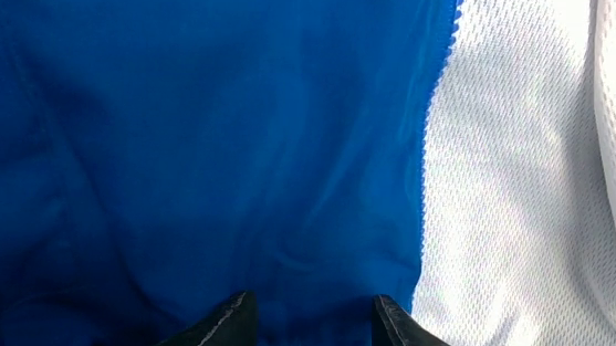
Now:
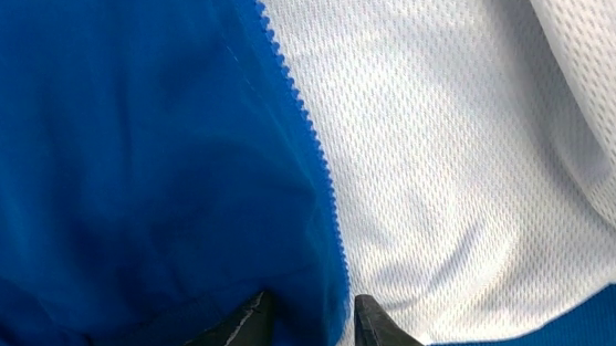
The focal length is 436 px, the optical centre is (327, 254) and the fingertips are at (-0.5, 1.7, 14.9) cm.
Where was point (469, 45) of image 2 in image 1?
[545, 181]
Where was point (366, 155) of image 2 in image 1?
[451, 245]
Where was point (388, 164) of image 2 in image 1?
[463, 255]
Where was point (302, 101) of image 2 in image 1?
[424, 194]
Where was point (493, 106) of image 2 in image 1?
[545, 227]
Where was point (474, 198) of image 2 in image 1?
[515, 294]
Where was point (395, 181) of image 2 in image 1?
[464, 270]
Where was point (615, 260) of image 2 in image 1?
out of view
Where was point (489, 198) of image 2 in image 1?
[525, 295]
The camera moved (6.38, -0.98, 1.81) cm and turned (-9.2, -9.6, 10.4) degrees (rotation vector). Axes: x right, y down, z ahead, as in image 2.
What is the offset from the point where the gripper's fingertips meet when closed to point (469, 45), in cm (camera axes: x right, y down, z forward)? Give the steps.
In image 1: (545, 181)
Lens distortion: small
With the camera's turn undone = (545, 181) rotated by (9.2, 9.6, -10.4) degrees = (633, 42)
Parallax in x = 633 - 469 = 164 px
Pixels from centre = 633 - 327 = 306 px
Depth = (focal length · move right - pixels from centre · move ahead) / parallax = (436 · 6.38 - 306 · 1.81) / 164 = (2781.68 - 553.86) / 164 = 2227.82 / 164 = 13.6 cm
Right of the camera = (x - centre x) · depth / focal length = (469 - 327) · 13.6 / 436 = 4.4 cm
Down from the camera = (y - centre y) · depth / focal length = (45 - 254) · 13.6 / 436 = -6.5 cm
From the fingertips = (right, down, depth) - fingertips = (4.4, -6.5, 13.6) - (-0.5, 1.7, 14.9) = (4.9, -8.2, -1.3) cm
Between the fingers? no
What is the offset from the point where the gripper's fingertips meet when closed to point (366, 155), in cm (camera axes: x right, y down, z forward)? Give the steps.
In image 1: (451, 245)
Lens distortion: small
With the camera's turn undone = (451, 245) rotated by (9.2, 9.6, -10.4) degrees = (527, 140)
Parallax in x = 527 - 366 = 161 px
Pixels from centre = 527 - 327 = 200 px
Depth = (focal length · move right - pixels from centre · move ahead) / parallax = (436 · 6.38 - 200 · 1.81) / 161 = (2781.68 - 362) / 161 = 2419.68 / 161 = 15.0 cm
Right of the camera = (x - centre x) · depth / focal length = (366 - 327) · 15.0 / 436 = 1.3 cm
Down from the camera = (y - centre y) · depth / focal length = (155 - 254) · 15.0 / 436 = -3.4 cm
From the fingertips = (right, down, depth) - fingertips = (1.3, -3.4, 15.0) - (-0.5, 1.7, 14.9) = (1.8, -5.1, 0.1) cm
Between the fingers? no
